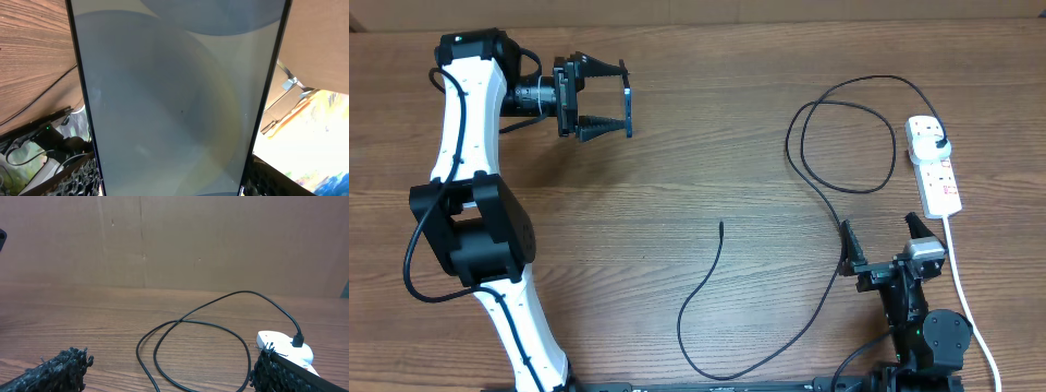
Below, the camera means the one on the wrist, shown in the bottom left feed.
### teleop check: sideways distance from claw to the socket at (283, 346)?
18.2 centimetres right

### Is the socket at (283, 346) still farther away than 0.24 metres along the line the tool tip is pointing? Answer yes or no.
no

